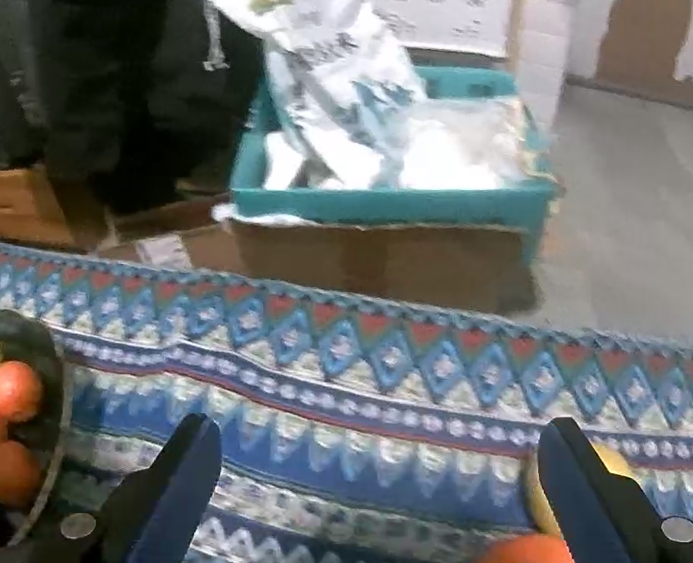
The photo places pixel (261, 167) at a depth of 62.6 centimeters.
Weighing pixel (162, 222) against pixel (364, 507) for camera distance, the nearer is pixel (364, 507).
Relative to the camera, pixel (227, 319) sits at a depth of 37.4 centimeters.
From the lens, pixel (358, 529) is about 29.2 centimeters away.
The 3D distance between pixel (364, 507) and pixel (595, 392) comes to 18.0 centimeters.
The direct distance between pixel (227, 319) and pixel (552, 231) works out to 83.0 centimeters.
Pixel (358, 529) lies at a distance from pixel (261, 167) of about 46.0 centimeters.
Pixel (552, 231) is at a depth of 101.0 centimeters.
